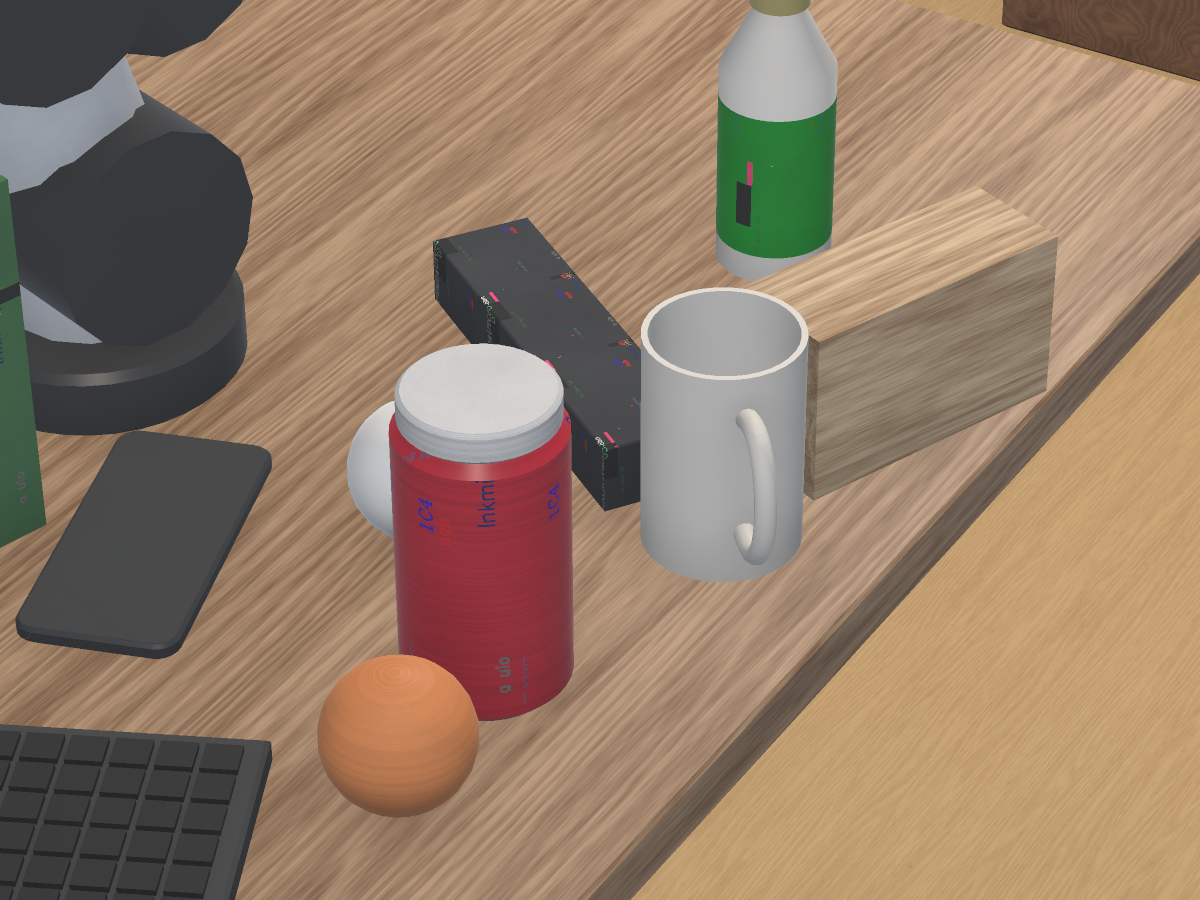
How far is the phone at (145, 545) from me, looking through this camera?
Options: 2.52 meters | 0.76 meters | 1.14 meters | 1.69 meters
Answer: 1.69 meters
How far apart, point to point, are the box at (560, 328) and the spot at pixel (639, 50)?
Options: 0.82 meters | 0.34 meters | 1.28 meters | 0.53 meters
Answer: 0.34 meters
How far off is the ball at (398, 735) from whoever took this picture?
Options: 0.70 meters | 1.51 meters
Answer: 1.51 meters
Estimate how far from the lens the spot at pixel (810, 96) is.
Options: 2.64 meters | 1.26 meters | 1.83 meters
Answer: 1.83 meters
